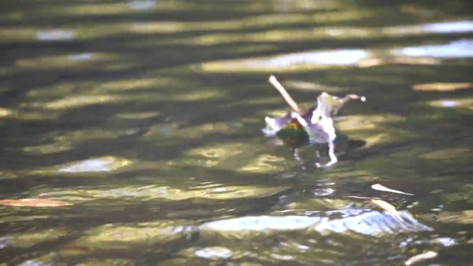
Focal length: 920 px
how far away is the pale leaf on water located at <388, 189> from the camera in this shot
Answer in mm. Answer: The depth is 994 millimetres.
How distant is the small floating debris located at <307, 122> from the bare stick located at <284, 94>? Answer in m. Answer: My estimate is 0.121 metres.
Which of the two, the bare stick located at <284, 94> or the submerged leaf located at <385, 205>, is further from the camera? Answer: The bare stick is more distant.
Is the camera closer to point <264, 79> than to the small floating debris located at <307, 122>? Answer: nope
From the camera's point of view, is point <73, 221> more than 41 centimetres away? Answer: yep
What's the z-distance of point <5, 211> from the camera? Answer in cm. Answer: Estimated at 96.9 centimetres.
